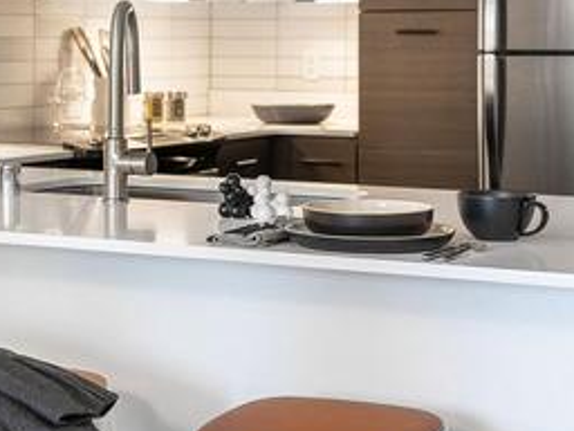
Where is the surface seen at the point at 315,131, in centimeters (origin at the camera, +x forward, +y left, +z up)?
(595, -10, 31)

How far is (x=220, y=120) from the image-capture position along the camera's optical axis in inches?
257

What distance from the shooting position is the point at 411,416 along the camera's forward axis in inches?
99.5

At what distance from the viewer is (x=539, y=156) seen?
5161 mm

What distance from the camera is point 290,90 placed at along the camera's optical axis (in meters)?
6.53

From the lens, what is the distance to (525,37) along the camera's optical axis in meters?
5.14

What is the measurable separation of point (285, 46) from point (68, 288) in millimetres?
3655

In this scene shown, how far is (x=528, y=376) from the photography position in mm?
2577

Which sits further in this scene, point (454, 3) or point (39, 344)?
point (454, 3)

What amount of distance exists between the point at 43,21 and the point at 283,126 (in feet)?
3.26

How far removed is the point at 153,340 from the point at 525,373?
70 cm

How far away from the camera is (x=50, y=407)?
7.77 feet

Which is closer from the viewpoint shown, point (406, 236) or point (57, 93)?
point (406, 236)

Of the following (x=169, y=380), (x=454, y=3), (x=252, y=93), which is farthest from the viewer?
(x=252, y=93)

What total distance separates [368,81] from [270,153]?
540 millimetres

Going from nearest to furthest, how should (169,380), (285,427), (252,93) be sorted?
(285,427) < (169,380) < (252,93)

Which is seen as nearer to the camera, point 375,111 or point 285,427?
point 285,427

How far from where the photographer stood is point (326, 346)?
2745 mm

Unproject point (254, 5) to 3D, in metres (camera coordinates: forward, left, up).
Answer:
(6.56, 0.13, 0.85)

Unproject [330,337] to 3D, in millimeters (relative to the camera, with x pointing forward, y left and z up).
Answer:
(2740, -73, -205)

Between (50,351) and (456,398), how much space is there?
0.80 metres

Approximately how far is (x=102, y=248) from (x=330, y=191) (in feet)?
3.10

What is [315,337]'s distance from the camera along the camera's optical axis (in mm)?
2755
